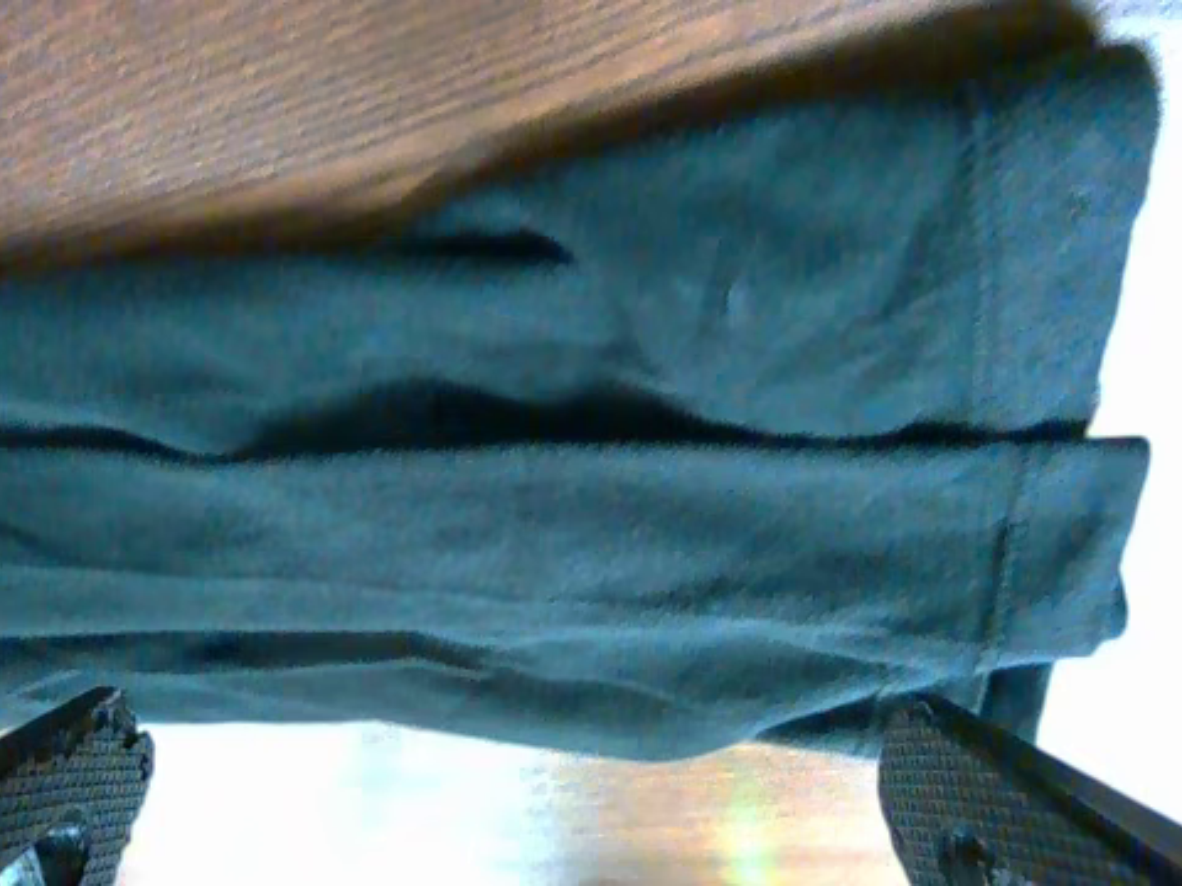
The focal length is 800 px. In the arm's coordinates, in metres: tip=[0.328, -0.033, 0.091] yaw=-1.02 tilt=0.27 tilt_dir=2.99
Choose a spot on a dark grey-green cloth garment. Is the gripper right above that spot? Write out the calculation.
Dark grey-green cloth garment: at (609, 471)
Going straight down, the gripper lands at: (593, 346)
Gap right in the picture ≈ 0.007 m
Gap up in the picture ≈ -0.028 m
Picture right, in the arm's axes = (cos(yaw), sin(yaw)) = (cos(-1.02), sin(-1.02)) = (0.523, -0.852)
Picture up, in the arm's axes = (-sin(yaw), cos(yaw)) = (0.852, 0.523)
Move = gap right · picture right + gap up · picture up = 0.007 · (0.523, -0.852) + (-0.028) · (0.852, 0.523) = (-0.020, -0.021) m
Goal = tip + move = (0.328, -0.033) + (-0.020, -0.021) = (0.308, -0.054) m
Length of the move = √((-0.020)² + (-0.021)²) = 0.029 m
Lined up (within 0.02 m)? 0.029 ≥ 0.02, so no
